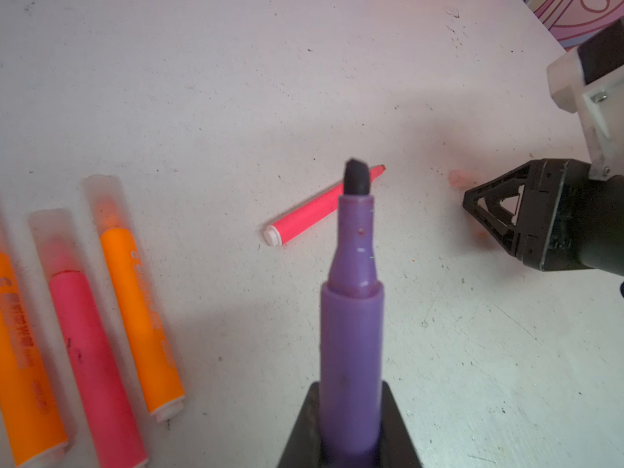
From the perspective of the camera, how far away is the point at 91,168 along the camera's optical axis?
0.20 metres

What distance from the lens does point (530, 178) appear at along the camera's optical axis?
181mm

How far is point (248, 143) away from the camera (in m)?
0.24

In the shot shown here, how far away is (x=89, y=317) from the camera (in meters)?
0.16

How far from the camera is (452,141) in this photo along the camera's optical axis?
0.992 feet

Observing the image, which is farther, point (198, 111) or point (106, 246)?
point (198, 111)

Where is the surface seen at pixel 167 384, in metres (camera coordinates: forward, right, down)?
(0.150, -0.068, 0.068)

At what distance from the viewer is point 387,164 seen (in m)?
0.27

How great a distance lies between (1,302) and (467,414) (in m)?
0.26

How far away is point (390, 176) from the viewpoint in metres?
0.26

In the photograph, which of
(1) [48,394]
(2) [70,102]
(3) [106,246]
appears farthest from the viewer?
(2) [70,102]

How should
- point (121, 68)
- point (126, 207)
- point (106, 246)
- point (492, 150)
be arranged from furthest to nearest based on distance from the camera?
point (492, 150), point (121, 68), point (126, 207), point (106, 246)

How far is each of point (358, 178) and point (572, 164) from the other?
0.18 metres

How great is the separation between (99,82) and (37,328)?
164 mm

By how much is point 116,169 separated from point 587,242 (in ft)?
0.99

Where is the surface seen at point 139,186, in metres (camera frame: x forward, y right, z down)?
(0.204, -0.109, -0.029)

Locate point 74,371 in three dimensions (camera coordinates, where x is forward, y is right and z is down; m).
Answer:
(0.147, -0.106, 0.058)

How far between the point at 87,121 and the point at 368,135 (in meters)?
0.21

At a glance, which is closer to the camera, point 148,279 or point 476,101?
point 148,279

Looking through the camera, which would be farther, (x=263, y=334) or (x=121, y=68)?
(x=121, y=68)

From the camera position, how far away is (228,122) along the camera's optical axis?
0.24 metres

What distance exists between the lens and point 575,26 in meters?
0.54

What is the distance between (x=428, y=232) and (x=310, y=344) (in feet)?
0.44
